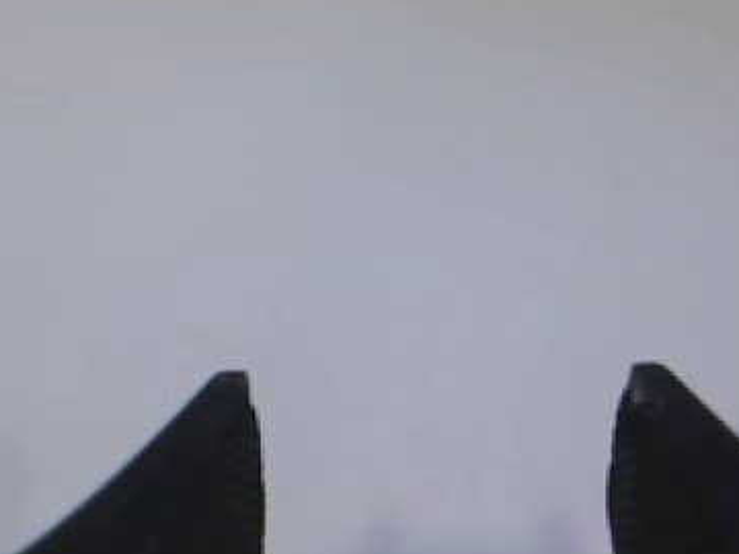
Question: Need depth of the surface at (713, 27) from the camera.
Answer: The range from the camera to the surface at (713, 27) is 0.467 m.

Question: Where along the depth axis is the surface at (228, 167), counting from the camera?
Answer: The distance between the lens and the surface at (228, 167) is 0.426 m.

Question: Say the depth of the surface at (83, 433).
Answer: Measured from the camera, the surface at (83, 433) is 0.365 m away.

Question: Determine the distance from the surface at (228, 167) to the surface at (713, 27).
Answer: The direct distance between the surface at (228, 167) and the surface at (713, 27) works out to 0.239 m.

